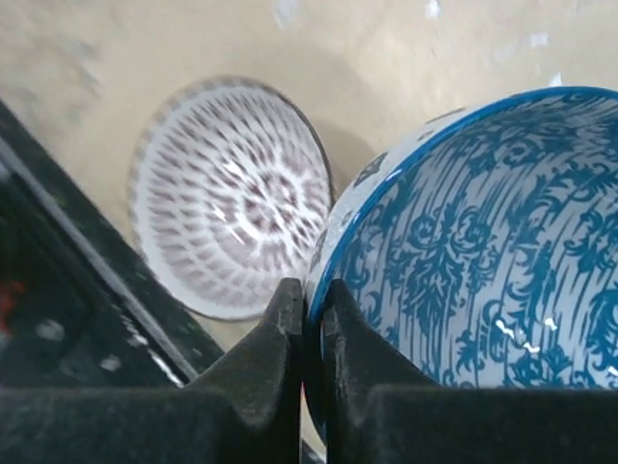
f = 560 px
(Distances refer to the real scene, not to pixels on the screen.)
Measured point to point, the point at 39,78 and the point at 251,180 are 20.3 centimetres apart.
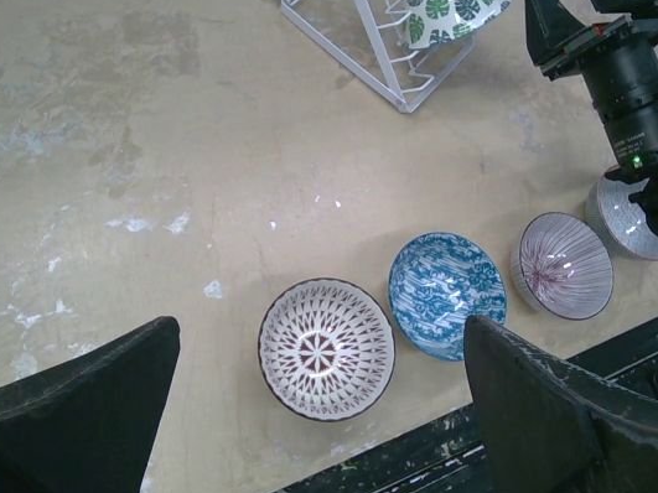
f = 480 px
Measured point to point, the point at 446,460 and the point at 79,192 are 41.5 centimetres apart.
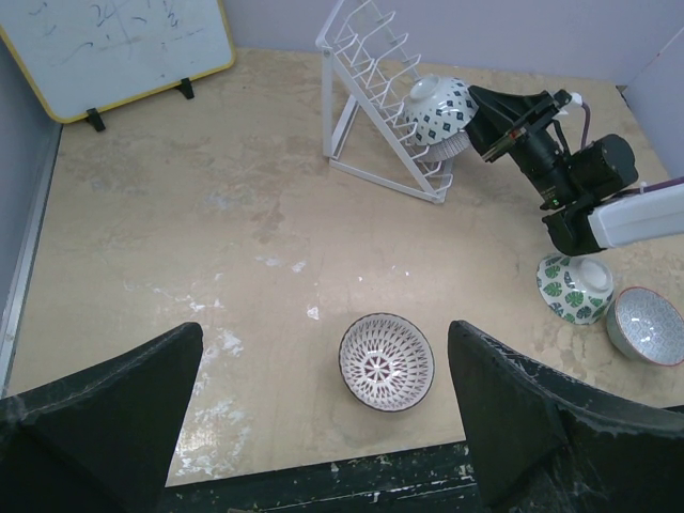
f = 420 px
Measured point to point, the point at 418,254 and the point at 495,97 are 24.2 centimetres apart.
